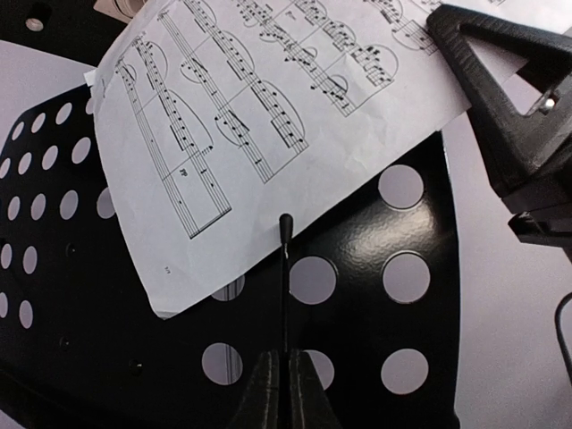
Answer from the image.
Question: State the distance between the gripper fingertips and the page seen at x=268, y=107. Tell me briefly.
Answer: From the fingertips, the distance to the page seen at x=268, y=107 comes to 112 mm.

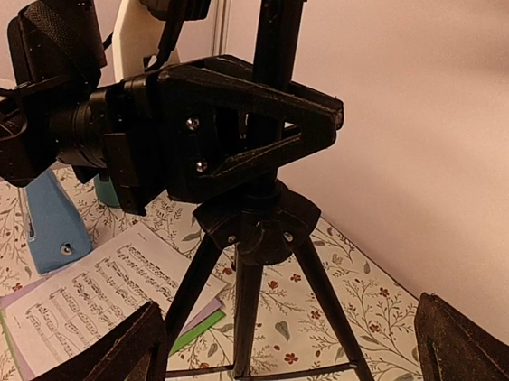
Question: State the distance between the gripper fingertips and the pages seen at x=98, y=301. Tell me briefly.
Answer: From the fingertips, the distance to the pages seen at x=98, y=301 comes to 401 mm.

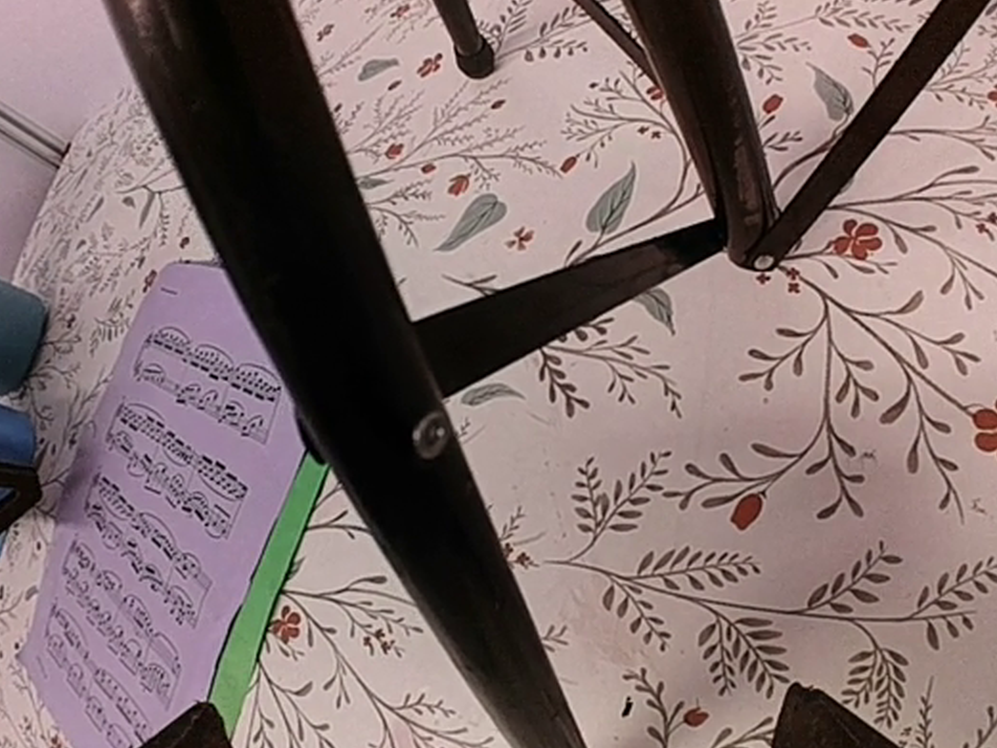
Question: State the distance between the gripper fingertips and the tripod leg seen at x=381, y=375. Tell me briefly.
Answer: From the fingertips, the distance to the tripod leg seen at x=381, y=375 comes to 68 mm.

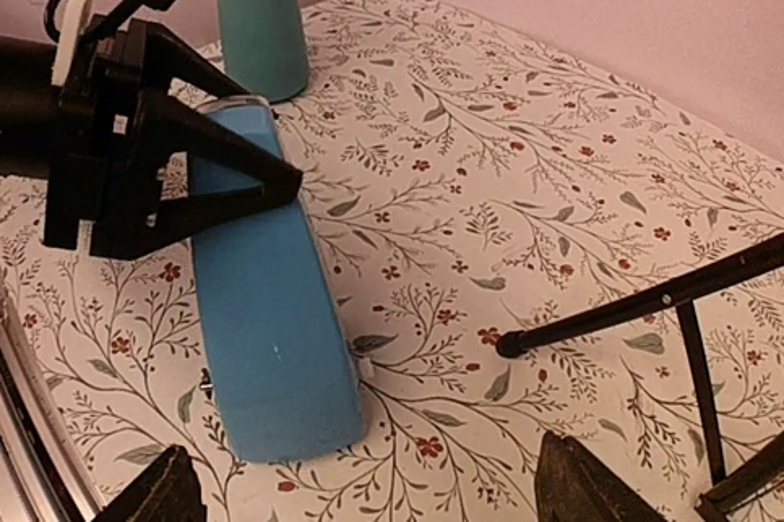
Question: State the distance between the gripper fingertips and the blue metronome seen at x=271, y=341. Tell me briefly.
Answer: From the fingertips, the distance to the blue metronome seen at x=271, y=341 comes to 153 mm.

